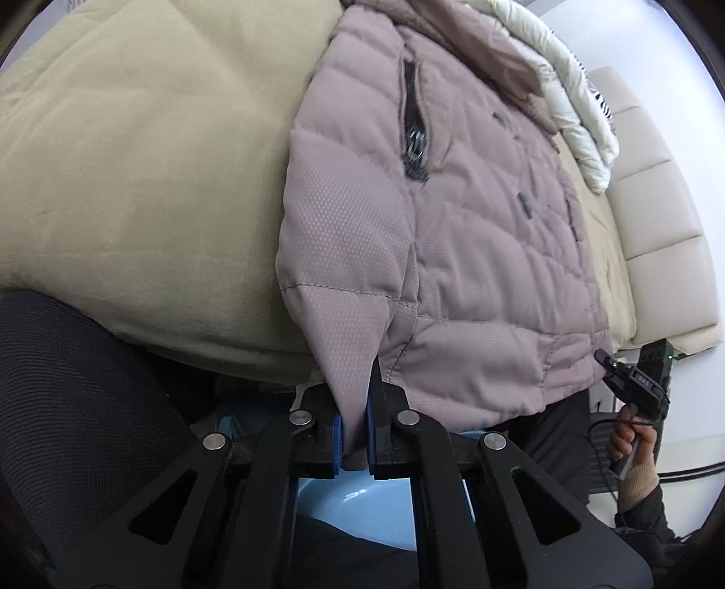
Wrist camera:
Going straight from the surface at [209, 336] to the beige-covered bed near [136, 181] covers 0.09 meters.
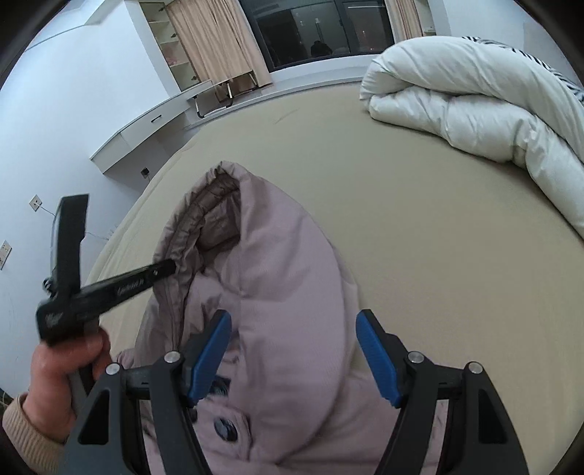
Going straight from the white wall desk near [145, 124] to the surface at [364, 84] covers 1.46 meters.
